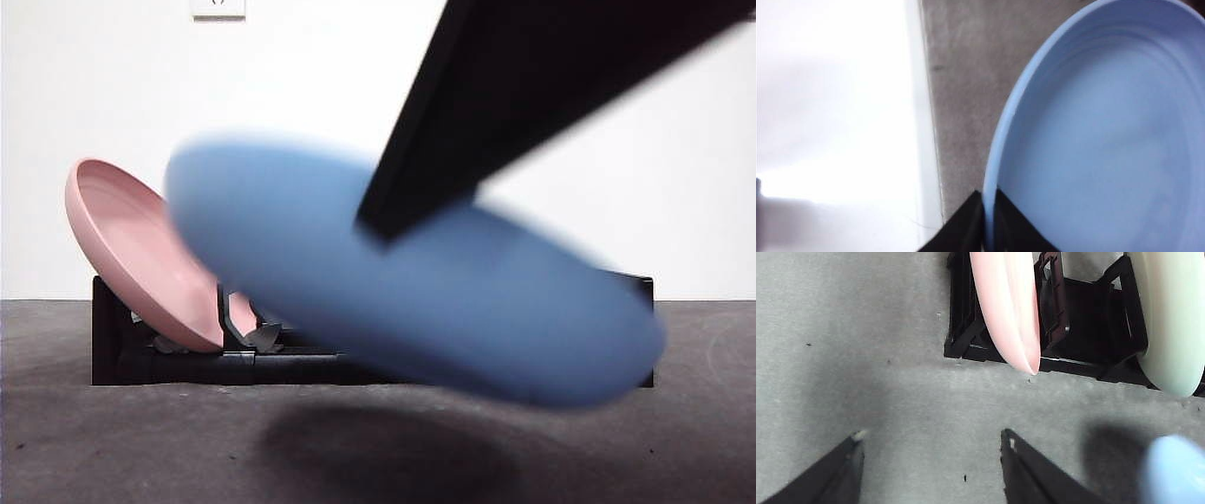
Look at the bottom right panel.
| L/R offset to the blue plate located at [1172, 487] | right 8 in |
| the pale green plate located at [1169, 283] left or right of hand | right |
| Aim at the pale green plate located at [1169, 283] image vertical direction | up |
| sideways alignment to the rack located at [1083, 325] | right 6 in |
